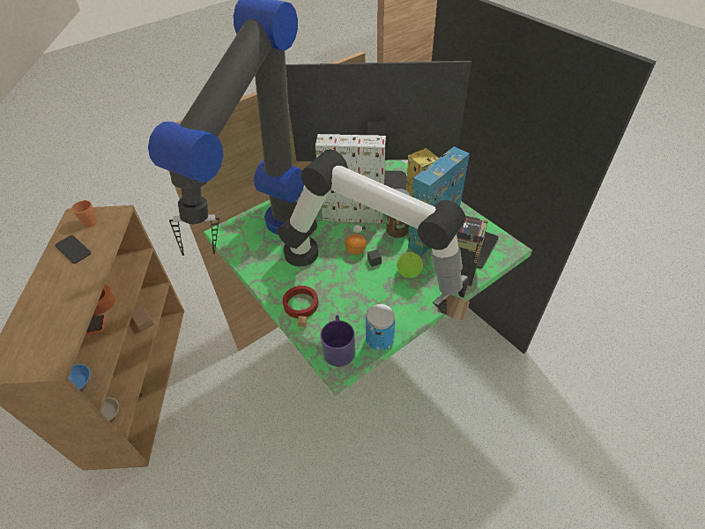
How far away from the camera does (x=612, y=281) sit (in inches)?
96.64

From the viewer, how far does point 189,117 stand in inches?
40.52

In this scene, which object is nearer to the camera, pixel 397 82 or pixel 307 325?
pixel 307 325

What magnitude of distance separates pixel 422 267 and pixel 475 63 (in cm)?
75.3

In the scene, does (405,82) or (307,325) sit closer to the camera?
(307,325)

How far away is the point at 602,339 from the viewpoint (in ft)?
7.31

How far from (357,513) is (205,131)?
144.4cm

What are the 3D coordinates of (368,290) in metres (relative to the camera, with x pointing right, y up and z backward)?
(0.047, -0.075, -1.380)

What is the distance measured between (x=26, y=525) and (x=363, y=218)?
5.497ft

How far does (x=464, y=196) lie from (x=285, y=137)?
929mm

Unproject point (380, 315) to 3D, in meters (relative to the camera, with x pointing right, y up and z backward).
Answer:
(0.068, -0.125, -1.184)

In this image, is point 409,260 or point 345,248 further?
point 345,248

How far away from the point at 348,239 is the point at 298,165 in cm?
49.3

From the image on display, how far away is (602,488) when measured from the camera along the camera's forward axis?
179.7cm

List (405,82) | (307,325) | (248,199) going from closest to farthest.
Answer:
(307,325), (405,82), (248,199)

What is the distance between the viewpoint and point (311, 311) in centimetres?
131.8

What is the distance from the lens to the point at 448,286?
1158 mm

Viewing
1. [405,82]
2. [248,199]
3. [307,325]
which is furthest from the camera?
[248,199]

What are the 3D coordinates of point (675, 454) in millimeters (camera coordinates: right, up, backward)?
(1257, -739, -1872)

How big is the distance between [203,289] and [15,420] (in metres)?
0.96

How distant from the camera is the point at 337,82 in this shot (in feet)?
4.58

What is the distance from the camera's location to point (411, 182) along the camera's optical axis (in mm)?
1515

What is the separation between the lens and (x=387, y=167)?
176.5 centimetres
